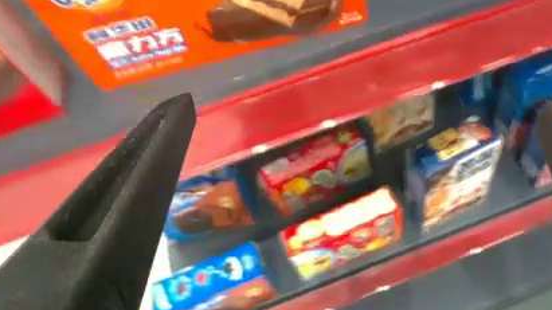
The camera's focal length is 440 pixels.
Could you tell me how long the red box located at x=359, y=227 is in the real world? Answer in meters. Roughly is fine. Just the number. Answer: 0.15
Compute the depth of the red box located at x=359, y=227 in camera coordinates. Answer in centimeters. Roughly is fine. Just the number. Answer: 54
